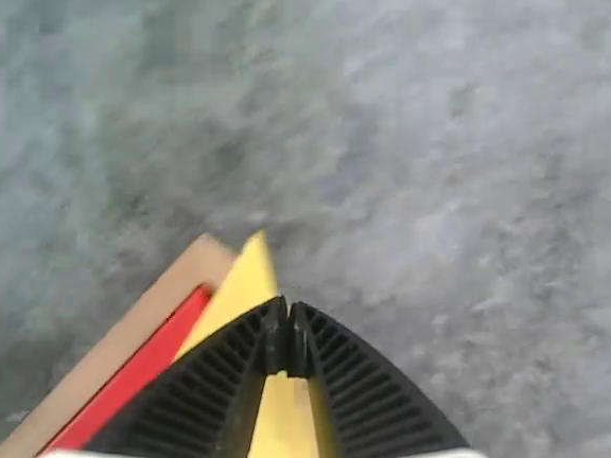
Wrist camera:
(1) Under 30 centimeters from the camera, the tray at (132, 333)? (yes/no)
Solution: yes
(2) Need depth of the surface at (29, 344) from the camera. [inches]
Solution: ~6.0 inches
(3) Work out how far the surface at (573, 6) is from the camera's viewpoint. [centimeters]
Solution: ~15.2 centimeters
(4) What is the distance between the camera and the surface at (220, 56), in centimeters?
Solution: ~14.7 centimeters
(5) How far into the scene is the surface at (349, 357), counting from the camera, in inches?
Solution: ~4.1 inches
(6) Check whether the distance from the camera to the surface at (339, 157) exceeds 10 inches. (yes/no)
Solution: no
